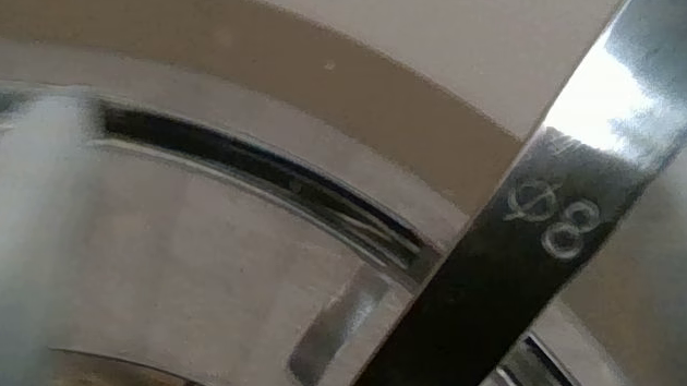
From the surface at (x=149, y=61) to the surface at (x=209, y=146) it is 2.4cm.
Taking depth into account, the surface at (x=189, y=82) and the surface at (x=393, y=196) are 5.0cm apart.
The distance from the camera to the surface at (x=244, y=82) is 15.8cm.
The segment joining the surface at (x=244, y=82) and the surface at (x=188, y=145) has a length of 2.1cm.
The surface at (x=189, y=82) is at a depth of 15.0cm.
